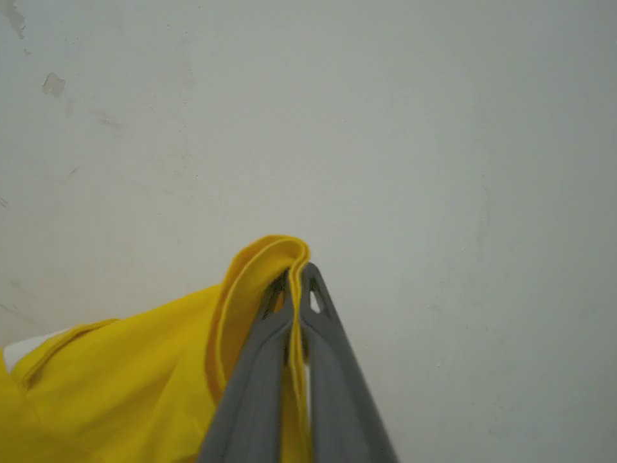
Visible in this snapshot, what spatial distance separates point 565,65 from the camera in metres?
0.264

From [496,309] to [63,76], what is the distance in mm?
412

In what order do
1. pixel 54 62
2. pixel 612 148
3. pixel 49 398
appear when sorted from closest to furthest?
pixel 49 398, pixel 54 62, pixel 612 148

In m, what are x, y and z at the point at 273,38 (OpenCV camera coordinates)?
(-0.027, -0.149, 0.243)

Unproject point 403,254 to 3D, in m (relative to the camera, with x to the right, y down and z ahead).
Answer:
(0.081, 0.020, 0.276)

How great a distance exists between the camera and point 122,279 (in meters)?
0.256

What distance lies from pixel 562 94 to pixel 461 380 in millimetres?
267

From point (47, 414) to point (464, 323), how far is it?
1.060 feet

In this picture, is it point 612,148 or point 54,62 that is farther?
point 612,148

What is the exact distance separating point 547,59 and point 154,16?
12.49 inches

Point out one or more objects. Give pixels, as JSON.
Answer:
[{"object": "garment", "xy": [114, 386]}]

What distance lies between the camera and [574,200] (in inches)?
11.14

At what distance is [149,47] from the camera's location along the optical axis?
0.236 metres

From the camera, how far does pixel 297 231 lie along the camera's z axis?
0.264 metres

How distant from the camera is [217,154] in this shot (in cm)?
25.2

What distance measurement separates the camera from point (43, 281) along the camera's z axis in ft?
0.823

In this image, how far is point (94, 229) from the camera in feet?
0.821
